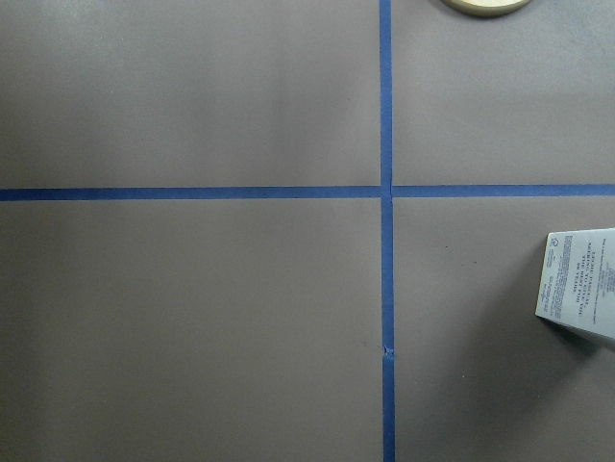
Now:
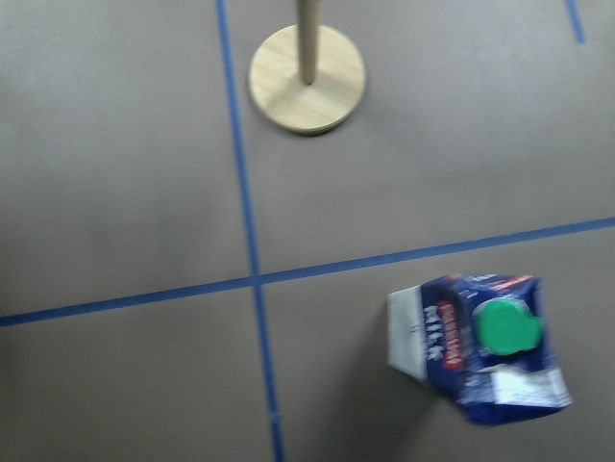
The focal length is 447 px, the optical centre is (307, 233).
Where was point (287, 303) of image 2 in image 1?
[421, 225]
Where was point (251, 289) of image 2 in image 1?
[379, 201]
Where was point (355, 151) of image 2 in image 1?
[533, 46]
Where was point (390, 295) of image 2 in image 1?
[551, 235]
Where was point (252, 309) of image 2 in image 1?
[377, 225]
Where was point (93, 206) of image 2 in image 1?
[197, 70]
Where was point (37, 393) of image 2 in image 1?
[113, 284]
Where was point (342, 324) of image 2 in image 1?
[484, 260]
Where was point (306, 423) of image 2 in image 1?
[424, 367]
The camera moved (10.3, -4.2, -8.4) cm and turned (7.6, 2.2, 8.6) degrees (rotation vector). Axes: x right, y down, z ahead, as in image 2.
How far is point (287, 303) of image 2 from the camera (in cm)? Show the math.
Match in image 1: (421, 225)
Lens distortion: small
Corrected for the turn = (421, 225) rotated by (-7.6, -2.2, -8.6) degrees = (405, 268)
Shift in x = 405 - 287 = 118 px
Pixels from centre = 405 - 307 = 98 px
Depth = (focal length * move right - pixels from centre * move ahead) / shift = (447 * 10.3 - 98 * (-8.4)) / 118 = (4604.1 - (-823.2)) / 118 = 5427.3 / 118 = 46.0 cm
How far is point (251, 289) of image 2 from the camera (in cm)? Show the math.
Match in image 1: (379, 201)
Lens distortion: small
Corrected for the turn = (379, 201) rotated by (-7.6, -2.2, -8.6) degrees = (360, 251)
Shift in x = 360 - 251 = 109 px
Pixels from centre = 360 - 307 = 53 px
Depth = (focal length * move right - pixels from centre * move ahead) / shift = (447 * 10.3 - 53 * (-8.4)) / 109 = (4604.1 - (-445.2)) / 109 = 5049.3 / 109 = 46.3 cm
